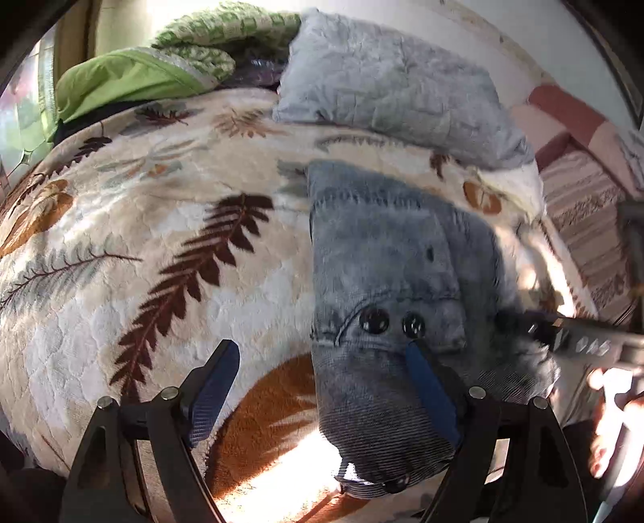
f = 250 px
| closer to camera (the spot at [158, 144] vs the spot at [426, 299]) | the spot at [426, 299] |
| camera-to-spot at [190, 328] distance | 14.0 cm |
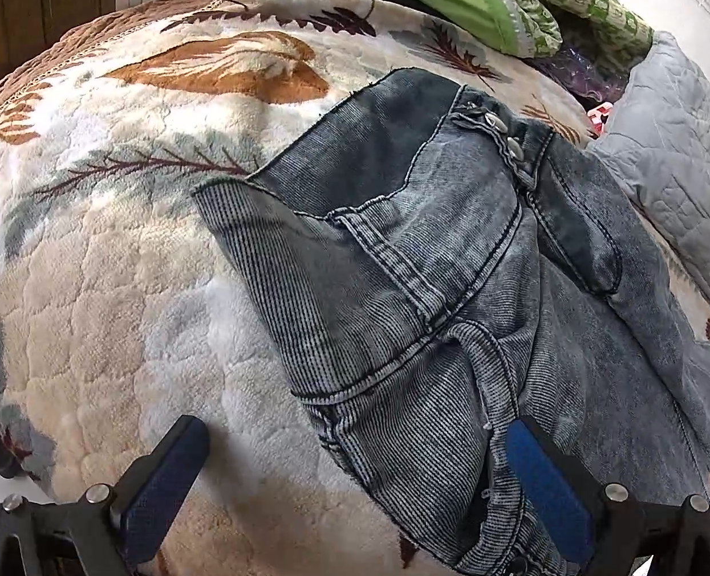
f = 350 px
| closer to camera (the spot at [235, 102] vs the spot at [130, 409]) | the spot at [130, 409] |
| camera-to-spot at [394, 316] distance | 12.0 cm |
